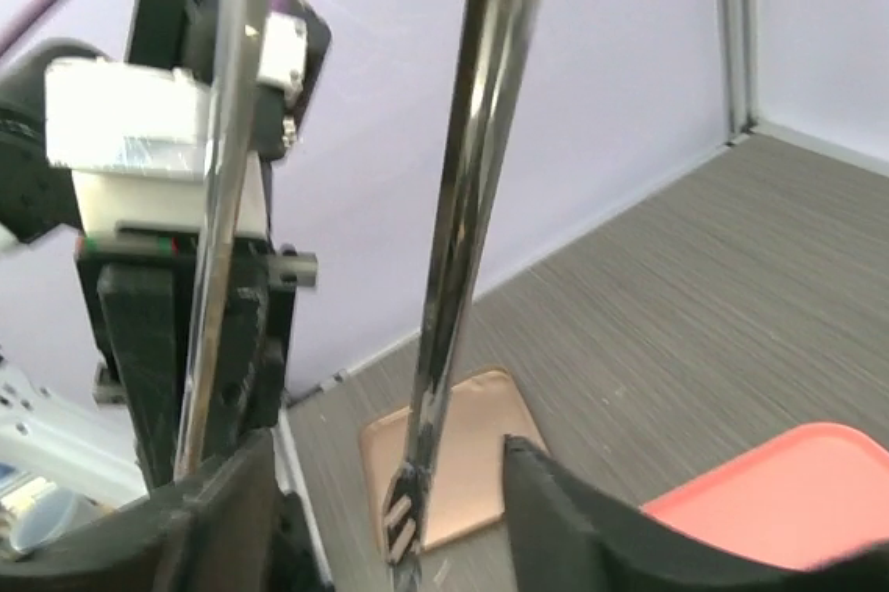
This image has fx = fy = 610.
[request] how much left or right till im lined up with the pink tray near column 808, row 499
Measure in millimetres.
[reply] Approximately 309 millimeters right.
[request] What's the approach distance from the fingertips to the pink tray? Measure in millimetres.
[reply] The pink tray is 139 millimeters ahead.
